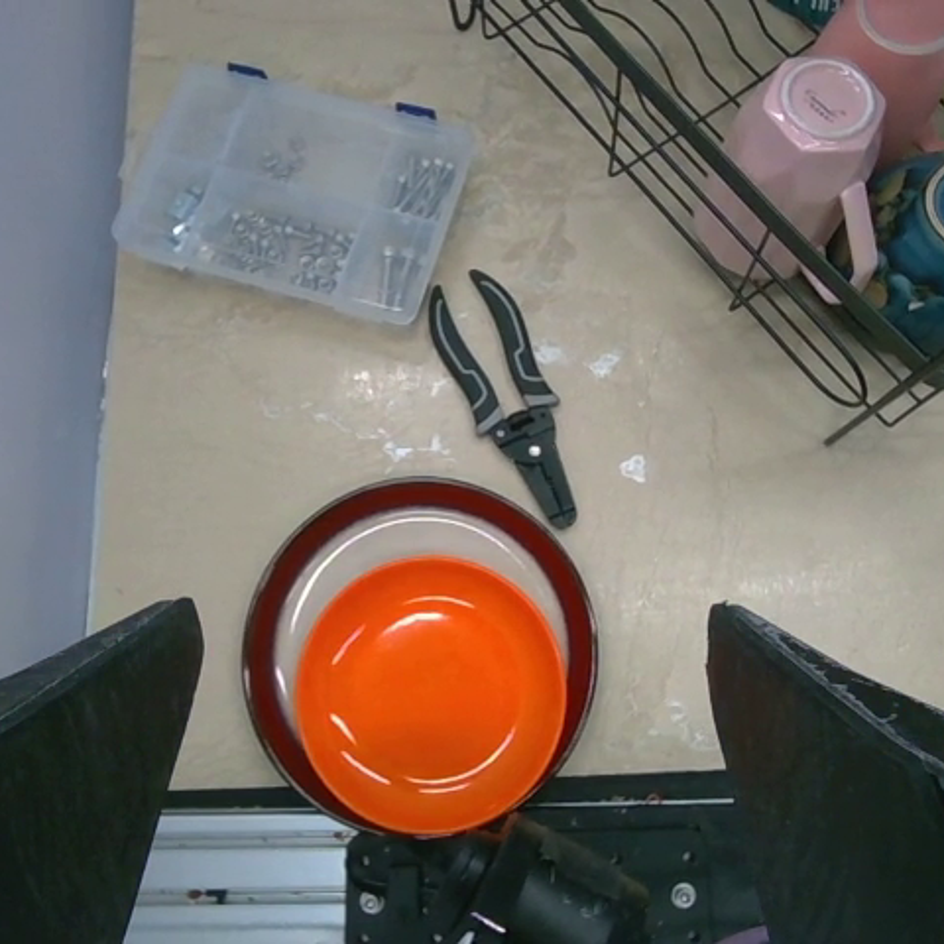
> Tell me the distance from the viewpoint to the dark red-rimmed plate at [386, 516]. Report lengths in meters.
0.511
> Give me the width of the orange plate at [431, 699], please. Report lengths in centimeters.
15.2
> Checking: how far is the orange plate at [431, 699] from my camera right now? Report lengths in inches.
19.1
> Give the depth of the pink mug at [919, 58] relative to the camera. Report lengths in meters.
0.443
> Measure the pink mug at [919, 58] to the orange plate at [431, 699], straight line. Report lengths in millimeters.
436
